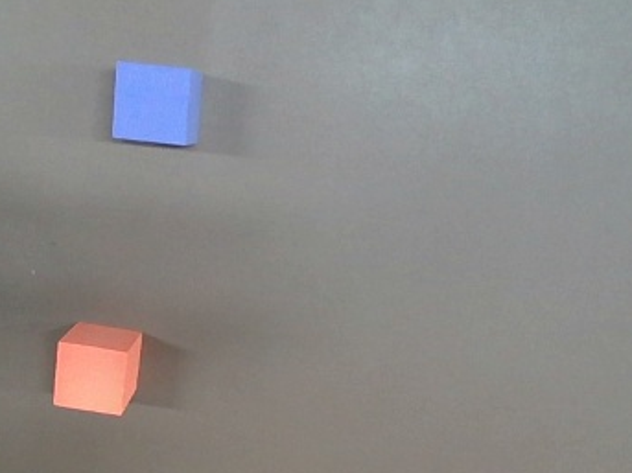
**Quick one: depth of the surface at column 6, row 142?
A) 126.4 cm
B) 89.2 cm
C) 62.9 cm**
C

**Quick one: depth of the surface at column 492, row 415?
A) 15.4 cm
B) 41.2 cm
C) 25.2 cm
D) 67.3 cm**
D

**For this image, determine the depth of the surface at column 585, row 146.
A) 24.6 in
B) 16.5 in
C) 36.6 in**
A

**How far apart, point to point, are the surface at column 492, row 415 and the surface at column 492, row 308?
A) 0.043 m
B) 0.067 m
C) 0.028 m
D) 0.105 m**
D

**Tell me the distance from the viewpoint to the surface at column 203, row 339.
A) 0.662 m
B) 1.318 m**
A

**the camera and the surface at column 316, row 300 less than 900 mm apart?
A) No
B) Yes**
B

